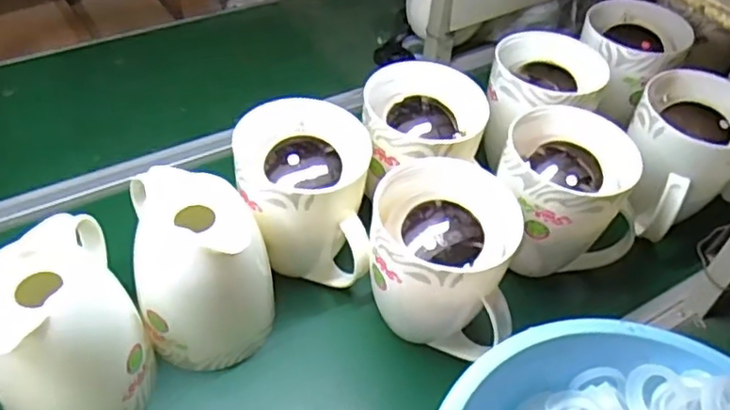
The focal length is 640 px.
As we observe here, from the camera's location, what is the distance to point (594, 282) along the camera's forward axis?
2.851 ft

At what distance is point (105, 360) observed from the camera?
594 millimetres

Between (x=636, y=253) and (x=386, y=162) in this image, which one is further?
(x=636, y=253)

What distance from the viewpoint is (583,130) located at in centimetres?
77.3

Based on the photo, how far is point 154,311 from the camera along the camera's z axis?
66.2cm

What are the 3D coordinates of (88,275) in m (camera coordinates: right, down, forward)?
(-0.259, 0.066, 0.598)

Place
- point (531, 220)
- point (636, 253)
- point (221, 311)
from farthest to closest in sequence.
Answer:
point (636, 253) → point (531, 220) → point (221, 311)

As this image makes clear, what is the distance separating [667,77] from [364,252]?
0.49m

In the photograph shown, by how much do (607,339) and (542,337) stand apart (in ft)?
0.24

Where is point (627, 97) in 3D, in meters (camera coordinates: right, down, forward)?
(0.388, -0.159, 0.941)

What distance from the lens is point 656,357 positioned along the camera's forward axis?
0.62 metres

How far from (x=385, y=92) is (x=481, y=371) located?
0.37 meters

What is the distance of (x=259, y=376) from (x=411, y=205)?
0.26 m

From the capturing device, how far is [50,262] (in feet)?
1.92

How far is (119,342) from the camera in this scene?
605mm

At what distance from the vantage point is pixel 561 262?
79.6 cm

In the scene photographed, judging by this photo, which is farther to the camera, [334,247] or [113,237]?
[334,247]

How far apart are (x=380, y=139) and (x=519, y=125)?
0.18 meters

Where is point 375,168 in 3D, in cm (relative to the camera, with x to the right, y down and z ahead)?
(1.3, -4.4, 77.7)

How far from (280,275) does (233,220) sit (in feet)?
0.58

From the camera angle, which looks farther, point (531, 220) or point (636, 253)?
point (636, 253)

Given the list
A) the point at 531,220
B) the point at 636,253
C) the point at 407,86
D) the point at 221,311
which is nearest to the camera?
the point at 221,311

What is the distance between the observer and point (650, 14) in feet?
3.19
